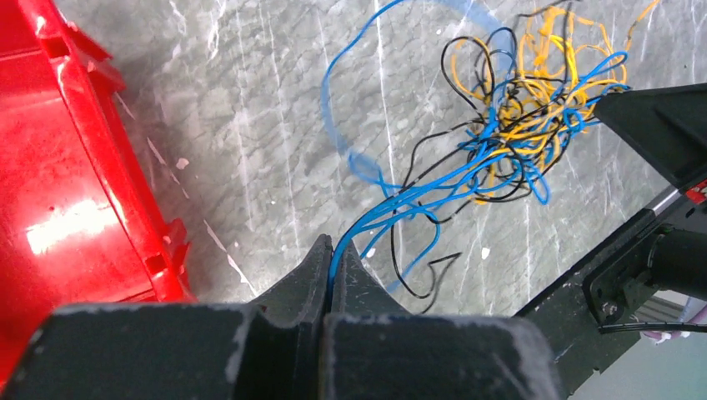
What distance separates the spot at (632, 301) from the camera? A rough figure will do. 36cm.
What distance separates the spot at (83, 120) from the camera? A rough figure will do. 14cm.
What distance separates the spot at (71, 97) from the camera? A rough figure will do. 13cm.
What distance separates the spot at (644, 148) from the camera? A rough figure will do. 22cm.
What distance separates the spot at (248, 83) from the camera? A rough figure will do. 23cm.
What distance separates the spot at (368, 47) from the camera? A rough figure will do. 25cm.
